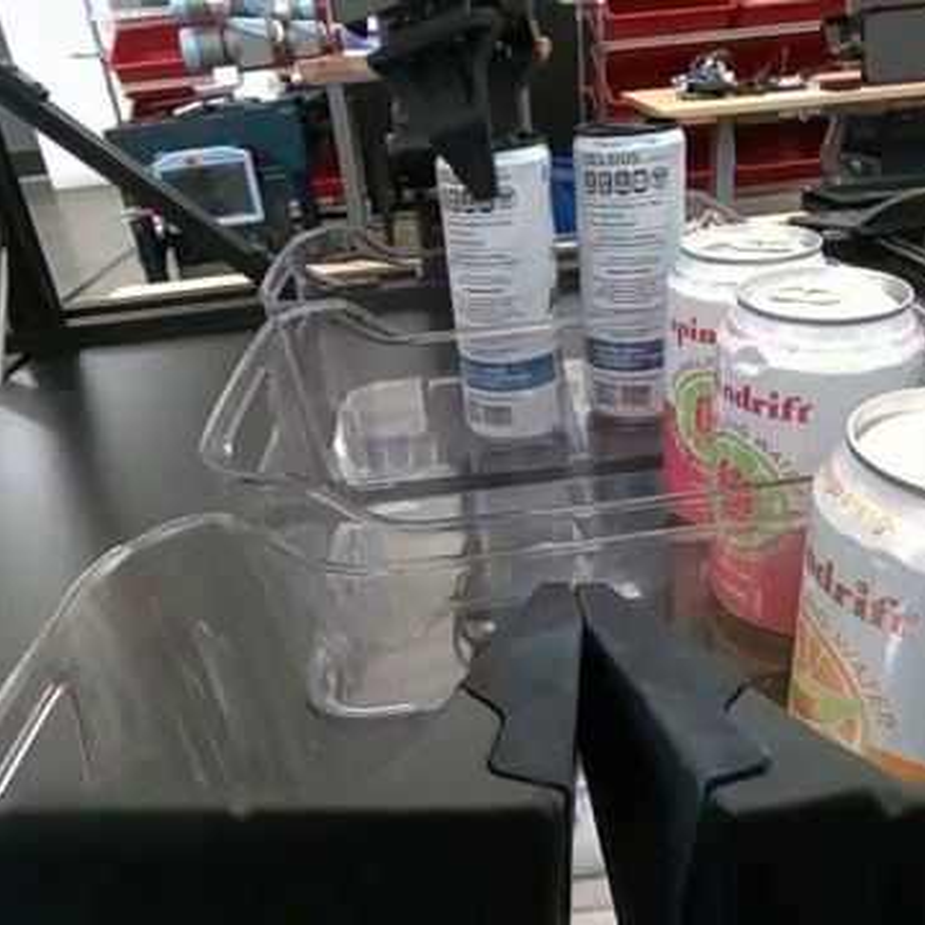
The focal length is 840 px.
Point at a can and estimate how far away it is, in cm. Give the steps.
Position in the image: (630, 150)
Opposite edges: (629, 119), (629, 422)
Size in the image = 422 - 119 = 303 px
True size ≈ 15.8 cm
Depth = focal length · true size / size in the image = 840 · 15.8 / 303 = 43.8 cm
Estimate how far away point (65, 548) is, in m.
0.427
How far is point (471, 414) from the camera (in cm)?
46.5
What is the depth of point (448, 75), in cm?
36.2
